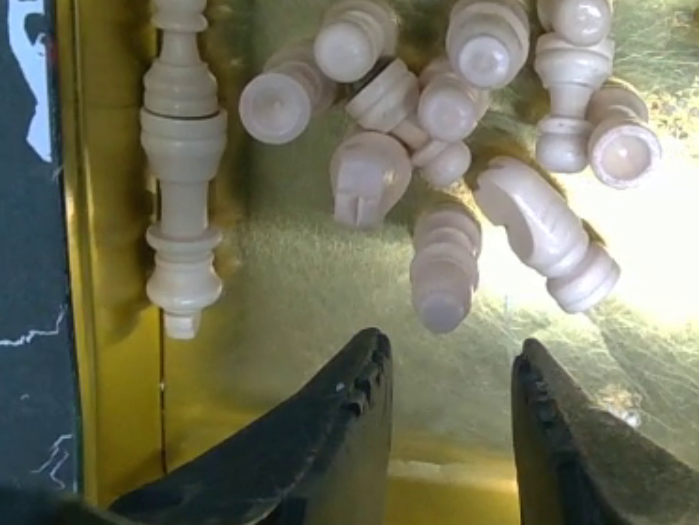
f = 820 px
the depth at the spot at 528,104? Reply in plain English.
The distance between the camera and the spot at 528,104 comes out to 17.6 cm.
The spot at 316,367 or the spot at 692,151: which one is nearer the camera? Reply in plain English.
The spot at 316,367 and the spot at 692,151 differ in depth, and the closer of them is the spot at 692,151.
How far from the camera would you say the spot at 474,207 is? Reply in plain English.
The depth of the spot at 474,207 is 18.8 cm.
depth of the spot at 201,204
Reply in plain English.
The spot at 201,204 appears at a camera distance of 18.6 cm.
